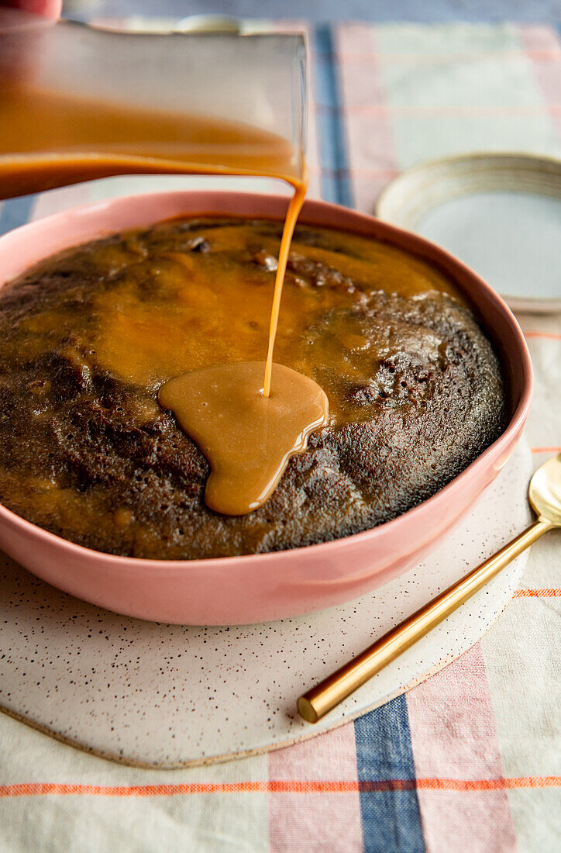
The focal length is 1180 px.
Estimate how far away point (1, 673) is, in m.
0.46
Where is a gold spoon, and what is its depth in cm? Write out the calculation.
Pixel: (438, 604)
Endpoints: (305, 719), (559, 494)
Size in pixels = sqrt((559 - 305)^2 + (719 - 494)^2) = 339 px
Physical size ≈ 13.5 cm
Depth = focal length * physical size / size in pixels = 1180 * 13.5 / 339 = 47.0 cm
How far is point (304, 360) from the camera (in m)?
0.52
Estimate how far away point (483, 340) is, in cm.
55.5
